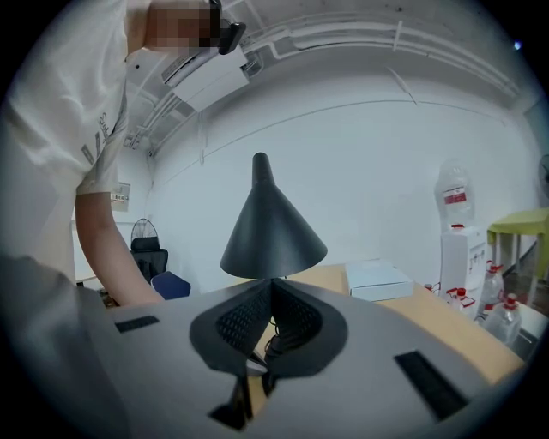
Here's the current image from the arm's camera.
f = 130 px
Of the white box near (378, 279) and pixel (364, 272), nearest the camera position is the white box near (378, 279).
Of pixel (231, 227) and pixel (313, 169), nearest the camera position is pixel (313, 169).
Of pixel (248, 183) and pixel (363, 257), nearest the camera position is pixel (363, 257).
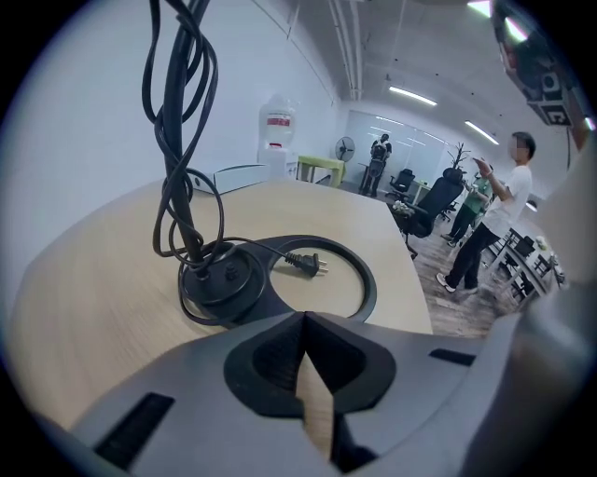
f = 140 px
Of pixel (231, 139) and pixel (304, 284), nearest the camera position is pixel (304, 284).
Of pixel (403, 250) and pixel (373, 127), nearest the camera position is pixel (403, 250).
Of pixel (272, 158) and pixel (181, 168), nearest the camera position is pixel (181, 168).
